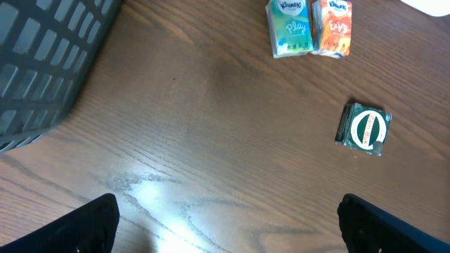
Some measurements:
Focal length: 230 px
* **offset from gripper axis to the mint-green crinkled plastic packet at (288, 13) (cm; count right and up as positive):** 8, 7
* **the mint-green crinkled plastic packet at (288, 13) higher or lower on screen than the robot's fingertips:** higher
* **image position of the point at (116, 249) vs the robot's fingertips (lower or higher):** lower
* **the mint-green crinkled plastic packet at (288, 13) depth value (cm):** 30
